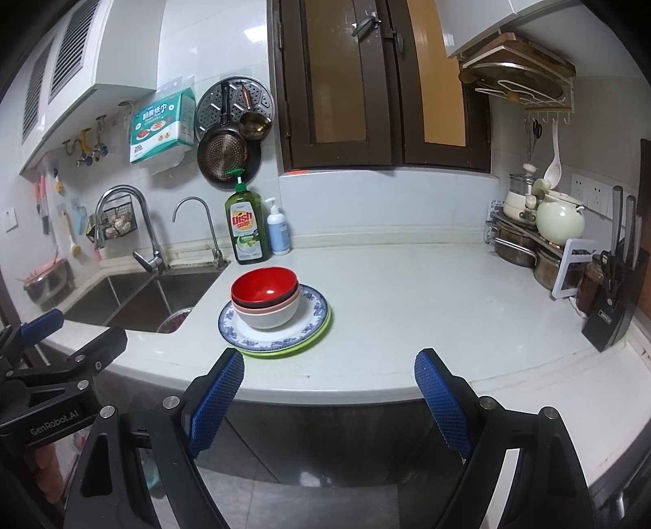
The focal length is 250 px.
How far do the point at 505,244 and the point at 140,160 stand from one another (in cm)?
113.1

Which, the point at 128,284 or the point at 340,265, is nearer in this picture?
the point at 340,265

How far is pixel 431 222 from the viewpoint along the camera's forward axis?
29.78 inches

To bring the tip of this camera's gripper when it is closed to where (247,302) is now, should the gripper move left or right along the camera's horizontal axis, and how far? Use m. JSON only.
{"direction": "left", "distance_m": 0.129}

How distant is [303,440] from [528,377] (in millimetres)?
433

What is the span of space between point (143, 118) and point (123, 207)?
0.379 meters

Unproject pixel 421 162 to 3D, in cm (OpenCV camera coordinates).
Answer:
(30.1, -38.3, 71.9)

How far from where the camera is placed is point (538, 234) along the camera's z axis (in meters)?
0.492

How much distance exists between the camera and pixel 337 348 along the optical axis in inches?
15.76

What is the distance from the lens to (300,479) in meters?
0.625

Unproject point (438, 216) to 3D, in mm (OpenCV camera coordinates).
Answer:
(353, -204, 745)

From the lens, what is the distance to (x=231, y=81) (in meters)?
0.542

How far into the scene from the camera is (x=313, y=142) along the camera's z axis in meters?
0.704

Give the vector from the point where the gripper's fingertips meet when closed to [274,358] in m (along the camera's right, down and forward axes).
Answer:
(-0.090, 0.092, 0.257)

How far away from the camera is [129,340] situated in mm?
422

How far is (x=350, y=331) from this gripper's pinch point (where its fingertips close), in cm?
31.6

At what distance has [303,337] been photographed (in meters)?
0.396

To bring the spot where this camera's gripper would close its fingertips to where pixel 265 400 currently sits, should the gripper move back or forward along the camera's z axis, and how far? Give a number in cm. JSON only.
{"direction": "forward", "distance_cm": 21.6}

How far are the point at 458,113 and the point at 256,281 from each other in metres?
0.829

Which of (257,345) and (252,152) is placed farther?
(252,152)

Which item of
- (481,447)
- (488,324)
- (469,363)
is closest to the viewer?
(481,447)

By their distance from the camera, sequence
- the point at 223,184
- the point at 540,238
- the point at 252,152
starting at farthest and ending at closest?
the point at 223,184 → the point at 252,152 → the point at 540,238

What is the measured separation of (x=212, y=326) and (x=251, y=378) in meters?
0.177

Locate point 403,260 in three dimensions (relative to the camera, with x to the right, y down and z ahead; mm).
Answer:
(206, -53, 674)

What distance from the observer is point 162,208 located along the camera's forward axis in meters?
0.755

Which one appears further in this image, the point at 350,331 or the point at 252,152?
the point at 252,152
